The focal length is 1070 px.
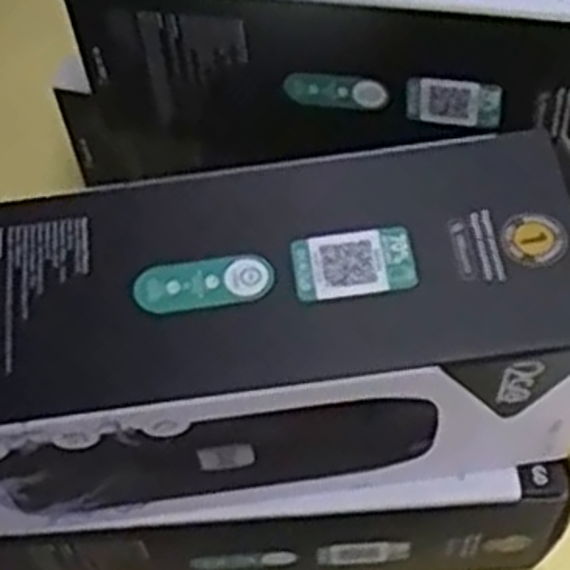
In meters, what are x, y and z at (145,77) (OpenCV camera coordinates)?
(-0.052, -0.078, 0.405)

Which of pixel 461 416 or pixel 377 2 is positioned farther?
pixel 377 2

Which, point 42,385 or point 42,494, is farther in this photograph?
point 42,494

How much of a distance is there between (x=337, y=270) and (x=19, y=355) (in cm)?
8.9

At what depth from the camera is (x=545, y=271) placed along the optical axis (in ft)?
0.943

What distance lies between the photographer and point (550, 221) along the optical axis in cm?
29.5

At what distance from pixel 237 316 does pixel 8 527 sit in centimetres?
10.9

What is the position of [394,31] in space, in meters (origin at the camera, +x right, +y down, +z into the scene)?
(0.036, -0.084, 0.359)

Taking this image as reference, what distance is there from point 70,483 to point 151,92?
16.7 cm

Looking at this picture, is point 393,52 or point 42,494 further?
point 393,52

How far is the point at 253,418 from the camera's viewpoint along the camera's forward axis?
0.932ft

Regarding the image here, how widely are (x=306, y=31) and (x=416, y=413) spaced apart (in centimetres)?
14.4

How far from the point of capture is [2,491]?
30.6cm

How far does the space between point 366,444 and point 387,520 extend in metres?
0.046

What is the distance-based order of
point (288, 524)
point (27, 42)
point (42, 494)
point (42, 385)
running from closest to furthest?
point (42, 385)
point (42, 494)
point (288, 524)
point (27, 42)

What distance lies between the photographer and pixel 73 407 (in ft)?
0.891

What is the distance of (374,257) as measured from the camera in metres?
0.292

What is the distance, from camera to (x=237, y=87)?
1.292ft

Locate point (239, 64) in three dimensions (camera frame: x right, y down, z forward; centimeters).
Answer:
(-1.6, -7.8, 38.4)

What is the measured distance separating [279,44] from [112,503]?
166 millimetres

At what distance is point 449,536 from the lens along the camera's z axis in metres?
0.354

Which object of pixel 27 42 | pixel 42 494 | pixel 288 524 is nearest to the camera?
pixel 42 494

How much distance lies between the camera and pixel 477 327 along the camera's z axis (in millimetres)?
279
